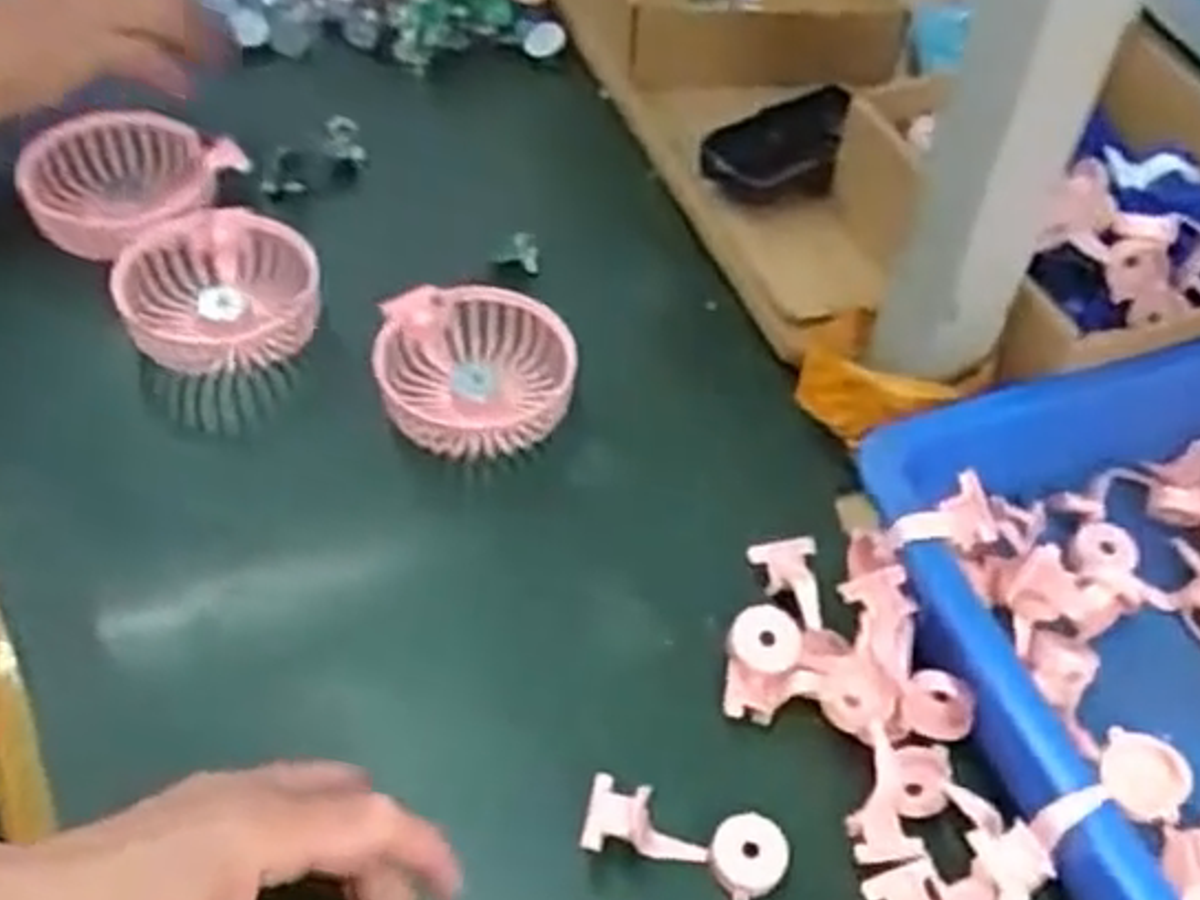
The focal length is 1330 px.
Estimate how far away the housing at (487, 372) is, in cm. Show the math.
Endpoints: (370, 367), (579, 367)
Physical size ~ 10.0 cm
Size in pixels = 579 - 370 = 209 px
Distance from the camera = focal length * physical size / size in pixels = 1330 * 10.0 / 209 = 63.6 cm
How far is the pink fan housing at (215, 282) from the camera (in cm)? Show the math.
Endpoints: (110, 292), (322, 292)
Physical size ~ 10.3 cm
Size in pixels = 322 - 110 = 212 px
Distance from the camera = focal length * physical size / size in pixels = 1330 * 10.3 / 212 = 64.6 cm
